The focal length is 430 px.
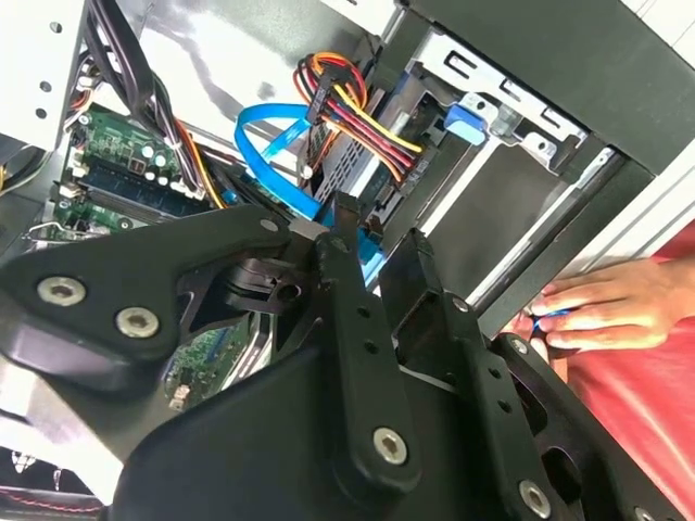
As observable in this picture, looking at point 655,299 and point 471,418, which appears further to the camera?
point 655,299

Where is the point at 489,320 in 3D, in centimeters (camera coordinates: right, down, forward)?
(7.6, 3.4, 22.7)

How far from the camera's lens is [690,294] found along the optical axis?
18.04 inches

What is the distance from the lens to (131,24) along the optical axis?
22.6 cm

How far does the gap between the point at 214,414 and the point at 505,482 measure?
0.158 feet

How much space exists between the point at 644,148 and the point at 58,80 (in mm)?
224

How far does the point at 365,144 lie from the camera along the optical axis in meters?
0.18

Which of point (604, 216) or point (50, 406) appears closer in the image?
point (50, 406)

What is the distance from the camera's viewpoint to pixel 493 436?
0.255 feet

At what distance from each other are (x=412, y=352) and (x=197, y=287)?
62 mm

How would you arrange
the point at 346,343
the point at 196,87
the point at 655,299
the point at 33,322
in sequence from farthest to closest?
the point at 655,299
the point at 196,87
the point at 346,343
the point at 33,322

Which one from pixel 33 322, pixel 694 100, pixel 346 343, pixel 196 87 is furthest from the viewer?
pixel 196 87

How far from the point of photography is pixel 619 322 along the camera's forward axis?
1.387 ft

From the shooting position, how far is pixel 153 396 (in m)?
0.07

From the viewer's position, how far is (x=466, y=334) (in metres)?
0.11

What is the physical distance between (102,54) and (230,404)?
19.0 centimetres

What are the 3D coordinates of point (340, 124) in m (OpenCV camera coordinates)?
(-0.002, -0.056, 0.181)

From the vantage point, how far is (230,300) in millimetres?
112

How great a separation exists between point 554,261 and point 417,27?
128mm

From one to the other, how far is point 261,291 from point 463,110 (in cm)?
11.6

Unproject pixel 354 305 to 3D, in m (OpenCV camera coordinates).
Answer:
(0.002, 0.010, 0.093)

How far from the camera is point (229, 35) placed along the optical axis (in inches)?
11.41

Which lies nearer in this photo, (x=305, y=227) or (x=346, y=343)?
(x=346, y=343)
